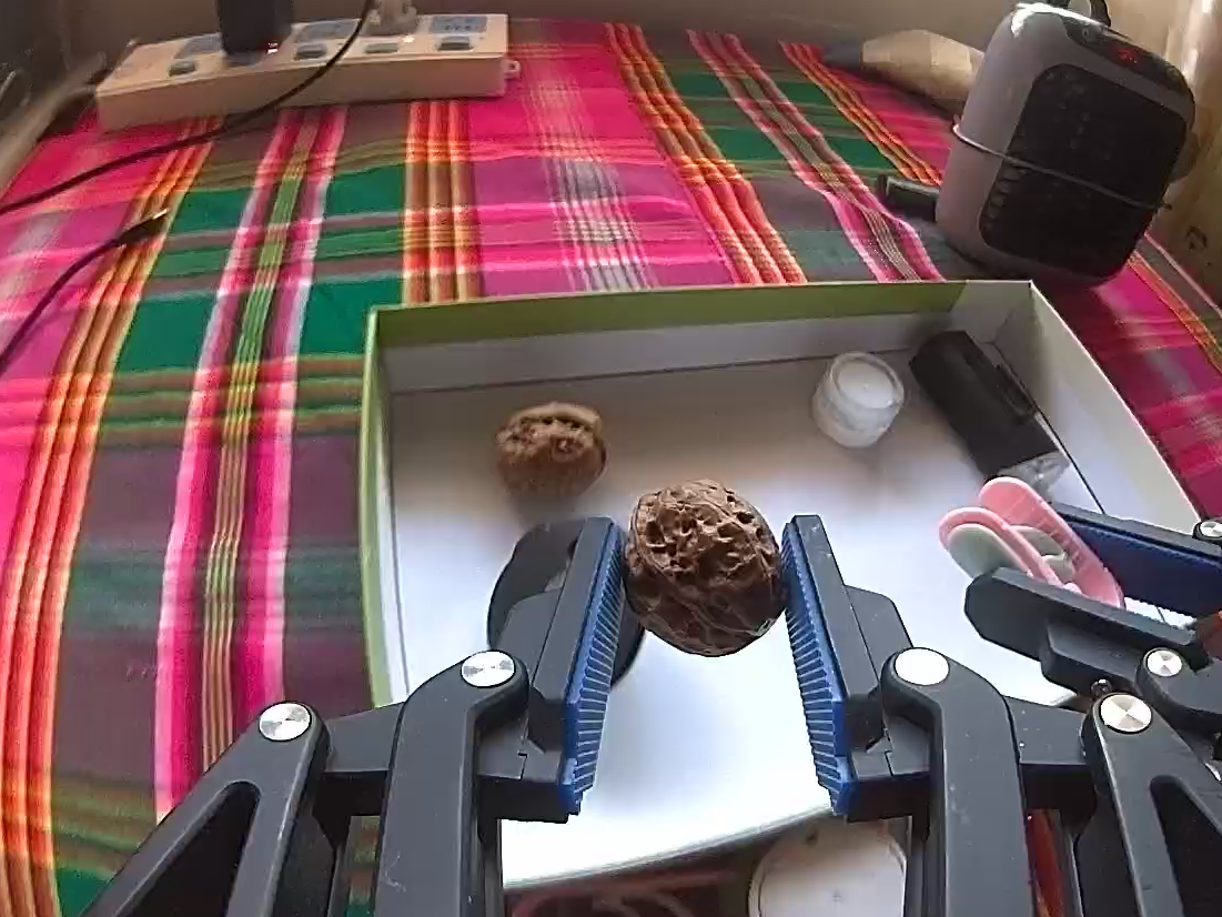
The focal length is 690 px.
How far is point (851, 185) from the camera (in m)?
0.350
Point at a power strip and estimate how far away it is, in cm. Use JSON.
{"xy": [306, 57], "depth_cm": 29.6}
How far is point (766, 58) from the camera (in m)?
0.469
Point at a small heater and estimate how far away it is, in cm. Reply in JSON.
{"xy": [1067, 142], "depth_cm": 26.3}
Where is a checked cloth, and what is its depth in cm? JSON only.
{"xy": [534, 187], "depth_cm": 28.6}
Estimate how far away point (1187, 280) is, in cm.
39.0
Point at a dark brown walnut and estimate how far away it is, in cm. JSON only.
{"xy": [703, 570], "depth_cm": 10.7}
